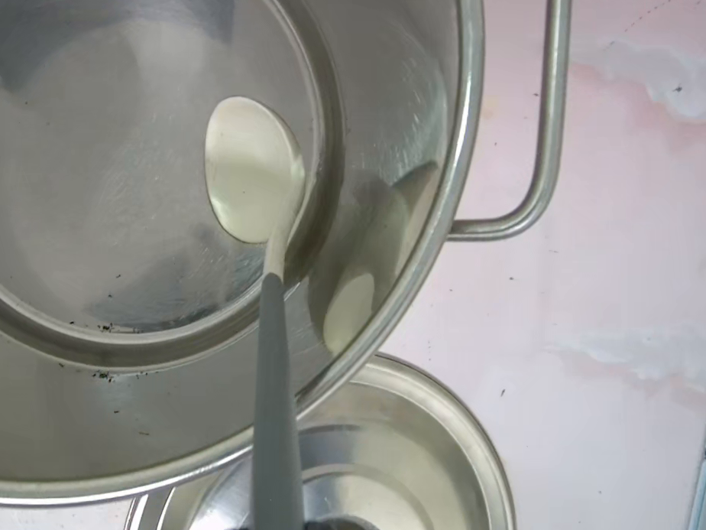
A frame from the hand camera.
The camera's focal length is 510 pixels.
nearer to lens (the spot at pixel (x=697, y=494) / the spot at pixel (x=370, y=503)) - The spot at pixel (x=370, y=503).
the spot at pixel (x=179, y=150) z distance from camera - 0.305 m.
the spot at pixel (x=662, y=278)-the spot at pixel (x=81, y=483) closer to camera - The spot at pixel (x=81, y=483).
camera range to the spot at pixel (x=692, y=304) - 0.422 m.
